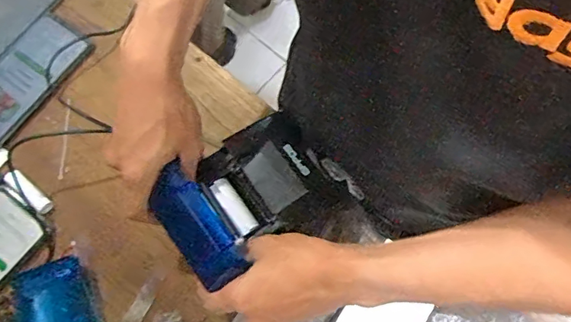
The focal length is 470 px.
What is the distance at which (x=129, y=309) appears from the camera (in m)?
0.49

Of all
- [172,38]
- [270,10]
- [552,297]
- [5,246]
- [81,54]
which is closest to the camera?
[552,297]

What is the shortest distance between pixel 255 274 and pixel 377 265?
0.10 meters

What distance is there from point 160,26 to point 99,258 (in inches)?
10.52

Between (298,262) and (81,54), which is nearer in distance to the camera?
(298,262)

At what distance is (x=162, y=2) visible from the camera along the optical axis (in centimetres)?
35.8

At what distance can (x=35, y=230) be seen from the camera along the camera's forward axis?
1.670 feet

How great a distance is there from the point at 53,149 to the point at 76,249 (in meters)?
0.11

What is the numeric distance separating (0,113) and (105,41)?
5.52 inches

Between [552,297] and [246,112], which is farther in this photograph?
[246,112]

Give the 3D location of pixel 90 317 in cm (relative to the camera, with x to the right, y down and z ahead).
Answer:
(-19.6, 15.8, 48.6)

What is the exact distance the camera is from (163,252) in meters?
0.50

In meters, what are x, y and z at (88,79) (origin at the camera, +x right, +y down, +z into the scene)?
(-0.227, -0.095, 0.561)

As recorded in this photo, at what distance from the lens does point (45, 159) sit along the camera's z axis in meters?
0.53

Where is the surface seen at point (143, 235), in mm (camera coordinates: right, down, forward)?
(-150, 80, 510)

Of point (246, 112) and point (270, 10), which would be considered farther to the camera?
point (270, 10)

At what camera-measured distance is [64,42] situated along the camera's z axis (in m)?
0.55

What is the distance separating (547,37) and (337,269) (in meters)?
0.23

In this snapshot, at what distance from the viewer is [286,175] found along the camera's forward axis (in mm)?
443

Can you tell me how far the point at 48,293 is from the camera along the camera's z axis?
0.49 metres

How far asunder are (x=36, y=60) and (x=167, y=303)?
1.041 ft

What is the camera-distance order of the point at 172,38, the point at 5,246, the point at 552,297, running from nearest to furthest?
the point at 552,297 → the point at 172,38 → the point at 5,246

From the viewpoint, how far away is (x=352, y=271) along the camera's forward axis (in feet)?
1.14
